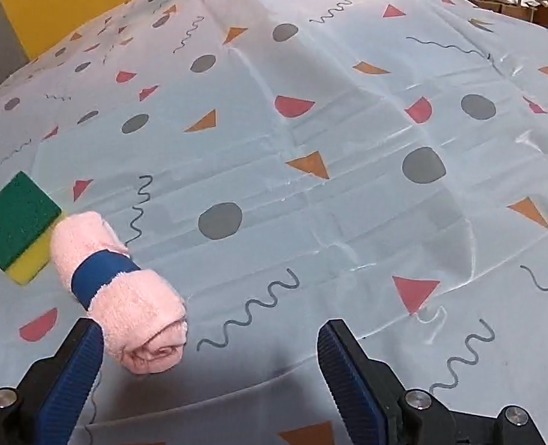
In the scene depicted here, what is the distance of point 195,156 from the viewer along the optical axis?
291 mm

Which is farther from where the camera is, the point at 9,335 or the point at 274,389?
the point at 9,335

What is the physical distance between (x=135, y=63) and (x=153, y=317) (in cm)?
38.1

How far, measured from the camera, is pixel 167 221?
0.255 metres

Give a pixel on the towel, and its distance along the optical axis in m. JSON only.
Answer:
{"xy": [122, 292], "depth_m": 0.184}

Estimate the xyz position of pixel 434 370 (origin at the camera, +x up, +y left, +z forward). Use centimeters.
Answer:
(-7.2, -8.3, 16.2)

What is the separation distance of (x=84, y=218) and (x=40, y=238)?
51 millimetres

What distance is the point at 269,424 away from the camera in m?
0.162

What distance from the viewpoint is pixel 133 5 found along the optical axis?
2.000 feet

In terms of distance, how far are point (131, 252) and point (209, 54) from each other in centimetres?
25.0

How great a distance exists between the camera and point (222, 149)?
28.8 cm

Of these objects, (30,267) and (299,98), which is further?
(299,98)

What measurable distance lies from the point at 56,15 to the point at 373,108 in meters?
0.816

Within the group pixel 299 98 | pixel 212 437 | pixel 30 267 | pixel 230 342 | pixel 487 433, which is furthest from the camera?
pixel 299 98

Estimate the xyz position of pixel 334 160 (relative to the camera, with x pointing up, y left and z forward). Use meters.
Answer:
(0.043, -0.043, 0.255)

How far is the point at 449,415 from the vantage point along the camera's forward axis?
70 millimetres

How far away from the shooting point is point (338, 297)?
0.198 meters

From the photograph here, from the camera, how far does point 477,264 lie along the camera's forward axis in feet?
0.623
